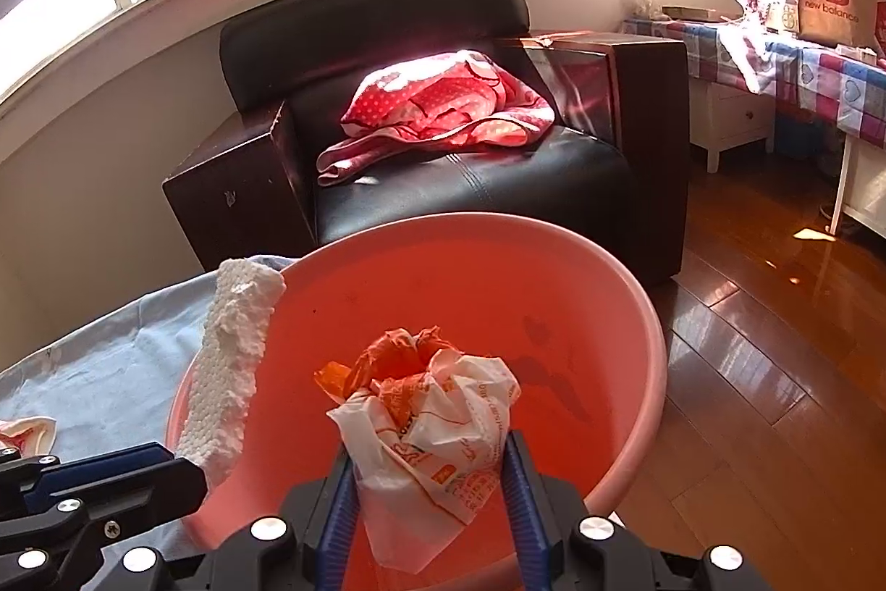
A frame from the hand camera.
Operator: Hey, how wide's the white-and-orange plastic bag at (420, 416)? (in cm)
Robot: It measures about 4.2cm.
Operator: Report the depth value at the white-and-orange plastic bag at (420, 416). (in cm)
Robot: About 11.2cm from the camera.
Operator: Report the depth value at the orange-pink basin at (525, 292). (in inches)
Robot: Somewhere near 10.3in.
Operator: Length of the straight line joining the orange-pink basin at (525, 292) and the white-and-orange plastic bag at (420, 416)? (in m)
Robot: It's about 0.167m.
